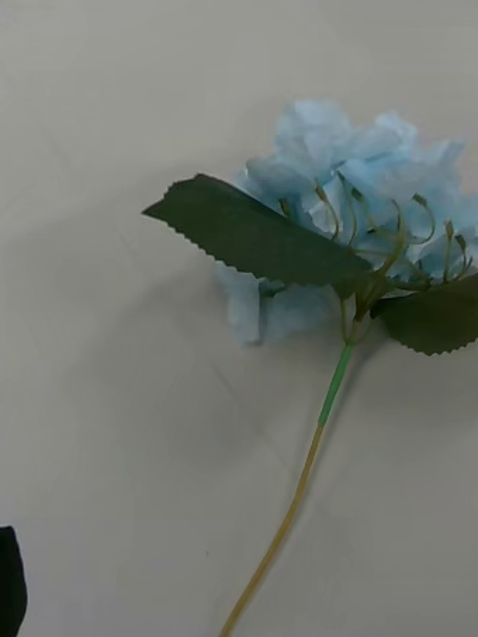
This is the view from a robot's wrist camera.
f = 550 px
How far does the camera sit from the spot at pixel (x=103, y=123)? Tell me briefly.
The depth of the spot at pixel (x=103, y=123) is 324 mm.

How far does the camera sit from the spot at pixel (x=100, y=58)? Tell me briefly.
The depth of the spot at pixel (x=100, y=58) is 337 mm.

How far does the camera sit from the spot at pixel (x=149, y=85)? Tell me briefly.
The depth of the spot at pixel (x=149, y=85) is 340 mm.

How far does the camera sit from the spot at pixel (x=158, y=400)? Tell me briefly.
The depth of the spot at pixel (x=158, y=400) is 283 mm.

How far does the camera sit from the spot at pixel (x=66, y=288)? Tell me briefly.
The depth of the spot at pixel (x=66, y=288) is 290 mm.

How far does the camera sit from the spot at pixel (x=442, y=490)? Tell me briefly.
The depth of the spot at pixel (x=442, y=490) is 303 mm.

